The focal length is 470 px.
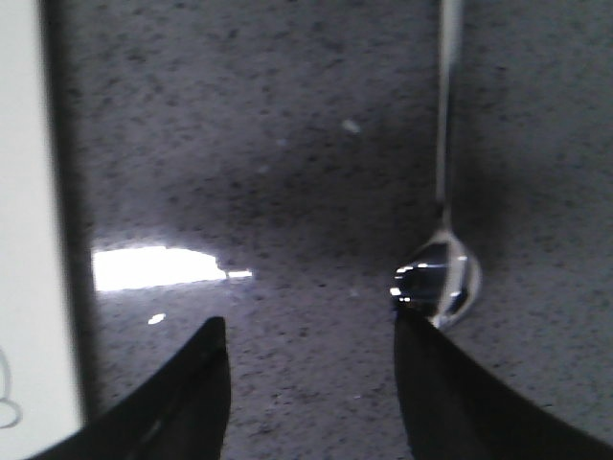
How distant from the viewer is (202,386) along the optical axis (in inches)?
3.39

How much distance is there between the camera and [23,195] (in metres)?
0.181

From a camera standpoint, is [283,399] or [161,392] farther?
[283,399]

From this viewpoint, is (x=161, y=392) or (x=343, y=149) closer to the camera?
(x=161, y=392)

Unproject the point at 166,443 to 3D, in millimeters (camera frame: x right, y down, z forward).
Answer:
(-20, 32, 68)

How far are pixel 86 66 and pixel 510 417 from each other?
17.7cm

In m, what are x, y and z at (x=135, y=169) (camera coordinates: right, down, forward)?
(-0.065, -0.019, 0.184)

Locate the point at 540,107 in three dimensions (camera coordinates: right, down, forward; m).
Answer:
(0.096, -0.045, 0.192)

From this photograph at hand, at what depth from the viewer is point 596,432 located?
8.63 inches

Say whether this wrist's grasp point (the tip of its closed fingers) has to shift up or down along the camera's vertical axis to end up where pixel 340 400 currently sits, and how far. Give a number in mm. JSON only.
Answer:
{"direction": "down", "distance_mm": 47}

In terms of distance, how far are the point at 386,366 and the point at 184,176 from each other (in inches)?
4.63

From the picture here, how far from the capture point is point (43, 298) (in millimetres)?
188

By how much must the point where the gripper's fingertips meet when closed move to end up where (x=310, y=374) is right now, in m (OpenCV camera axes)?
(0.000, 0.035, 0.088)

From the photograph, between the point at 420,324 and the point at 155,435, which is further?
the point at 420,324

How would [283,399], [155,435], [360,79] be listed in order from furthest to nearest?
[283,399] > [360,79] > [155,435]

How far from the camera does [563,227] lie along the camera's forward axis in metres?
0.201

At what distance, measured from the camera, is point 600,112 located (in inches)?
7.63

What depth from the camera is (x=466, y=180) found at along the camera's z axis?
19.4 centimetres

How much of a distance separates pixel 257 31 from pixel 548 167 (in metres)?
0.129

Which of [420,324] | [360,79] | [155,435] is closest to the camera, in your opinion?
[155,435]

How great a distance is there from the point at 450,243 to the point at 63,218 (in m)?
0.156

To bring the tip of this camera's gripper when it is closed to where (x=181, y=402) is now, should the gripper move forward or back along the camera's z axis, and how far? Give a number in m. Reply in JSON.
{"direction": "back", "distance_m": 0.040}

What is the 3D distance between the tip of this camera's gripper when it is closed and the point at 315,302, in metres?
0.082

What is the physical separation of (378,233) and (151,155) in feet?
0.315

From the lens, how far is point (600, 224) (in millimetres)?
202

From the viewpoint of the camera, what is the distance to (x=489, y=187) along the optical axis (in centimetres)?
19.6

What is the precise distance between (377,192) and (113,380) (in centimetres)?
13.4
